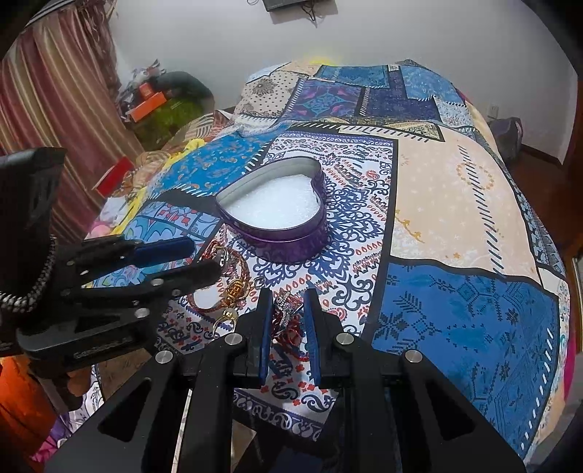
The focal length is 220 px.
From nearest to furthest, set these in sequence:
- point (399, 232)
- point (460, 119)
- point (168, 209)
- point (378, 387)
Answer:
point (378, 387), point (399, 232), point (168, 209), point (460, 119)

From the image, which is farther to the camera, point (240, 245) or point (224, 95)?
point (224, 95)

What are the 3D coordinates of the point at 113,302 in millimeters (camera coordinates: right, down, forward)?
(-91, 33, 91)

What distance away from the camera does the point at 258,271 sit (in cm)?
17.4

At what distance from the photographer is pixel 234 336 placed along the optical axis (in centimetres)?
7.9

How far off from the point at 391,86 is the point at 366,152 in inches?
20.01

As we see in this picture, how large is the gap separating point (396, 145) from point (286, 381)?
28.4cm

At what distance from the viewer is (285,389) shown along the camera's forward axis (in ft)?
0.32

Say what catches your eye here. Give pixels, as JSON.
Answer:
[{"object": "striped curtain", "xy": [66, 109]}, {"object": "silver jewelled ring", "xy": [285, 309]}]

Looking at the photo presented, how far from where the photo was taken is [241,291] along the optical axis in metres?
0.17

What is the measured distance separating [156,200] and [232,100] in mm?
1633

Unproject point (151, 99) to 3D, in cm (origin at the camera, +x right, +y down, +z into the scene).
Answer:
(-93.3, -99.3, 114.2)

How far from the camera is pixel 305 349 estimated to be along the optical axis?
11.8cm

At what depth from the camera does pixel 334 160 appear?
0.25m

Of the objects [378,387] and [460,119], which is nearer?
[378,387]

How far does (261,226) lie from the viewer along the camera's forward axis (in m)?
0.17

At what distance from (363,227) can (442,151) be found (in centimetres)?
18.8

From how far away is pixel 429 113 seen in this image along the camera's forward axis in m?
0.42
